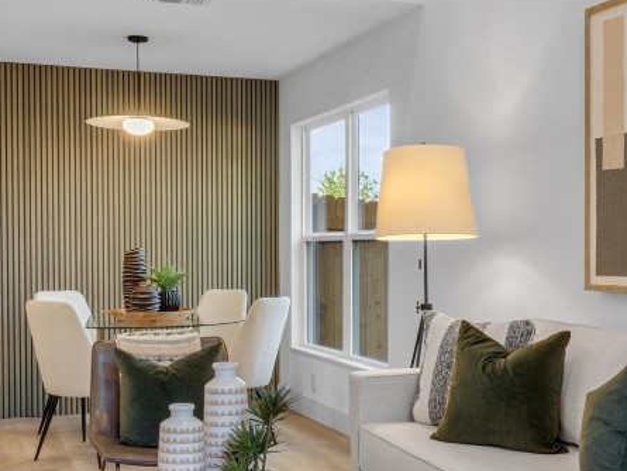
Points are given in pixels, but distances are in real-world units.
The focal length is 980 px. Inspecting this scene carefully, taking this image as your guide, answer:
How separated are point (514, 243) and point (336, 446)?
2019 millimetres

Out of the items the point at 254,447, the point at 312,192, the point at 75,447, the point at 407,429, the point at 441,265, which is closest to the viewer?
the point at 254,447

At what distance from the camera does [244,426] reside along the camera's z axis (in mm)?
2685

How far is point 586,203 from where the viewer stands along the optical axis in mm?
3774

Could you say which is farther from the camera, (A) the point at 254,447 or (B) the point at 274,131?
(B) the point at 274,131

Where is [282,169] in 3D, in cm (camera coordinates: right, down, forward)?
(-22, -49, 738)

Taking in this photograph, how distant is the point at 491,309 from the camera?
4.53 meters

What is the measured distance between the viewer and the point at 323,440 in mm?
5928

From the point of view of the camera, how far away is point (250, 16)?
5.40 metres

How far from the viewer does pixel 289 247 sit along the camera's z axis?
719cm

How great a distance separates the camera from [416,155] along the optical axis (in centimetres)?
417

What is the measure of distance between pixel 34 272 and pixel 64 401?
915 mm

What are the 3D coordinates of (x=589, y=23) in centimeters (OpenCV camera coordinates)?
(107, -82, 377)

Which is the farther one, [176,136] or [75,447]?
[176,136]

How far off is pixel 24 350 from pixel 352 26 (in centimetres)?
321

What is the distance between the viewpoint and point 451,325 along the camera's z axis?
12.7 ft

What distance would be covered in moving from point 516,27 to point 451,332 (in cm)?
142

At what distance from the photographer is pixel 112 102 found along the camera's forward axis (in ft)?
23.3

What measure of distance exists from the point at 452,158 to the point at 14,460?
3.09 meters

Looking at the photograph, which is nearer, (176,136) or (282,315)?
(282,315)

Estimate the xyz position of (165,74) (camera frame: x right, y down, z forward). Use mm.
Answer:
(-1063, -1165, 7236)

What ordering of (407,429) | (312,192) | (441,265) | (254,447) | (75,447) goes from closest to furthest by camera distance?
1. (254,447)
2. (407,429)
3. (441,265)
4. (75,447)
5. (312,192)

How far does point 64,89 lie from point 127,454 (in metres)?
3.94
